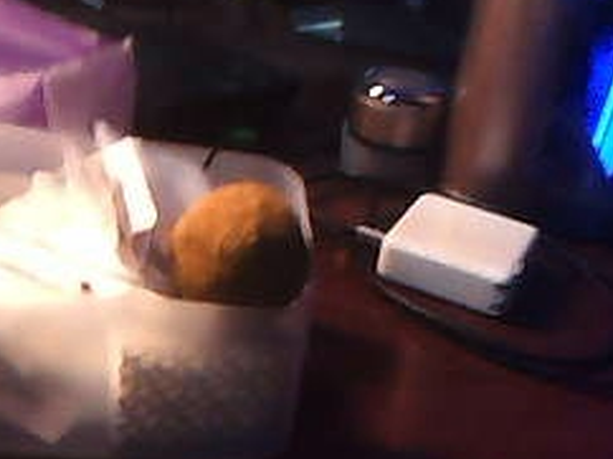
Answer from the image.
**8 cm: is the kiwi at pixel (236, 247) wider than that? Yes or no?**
no

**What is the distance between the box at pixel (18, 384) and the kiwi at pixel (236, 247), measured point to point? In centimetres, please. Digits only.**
10.6

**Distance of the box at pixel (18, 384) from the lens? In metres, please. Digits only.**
0.472

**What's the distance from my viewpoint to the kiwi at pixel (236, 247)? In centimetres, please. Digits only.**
46.2

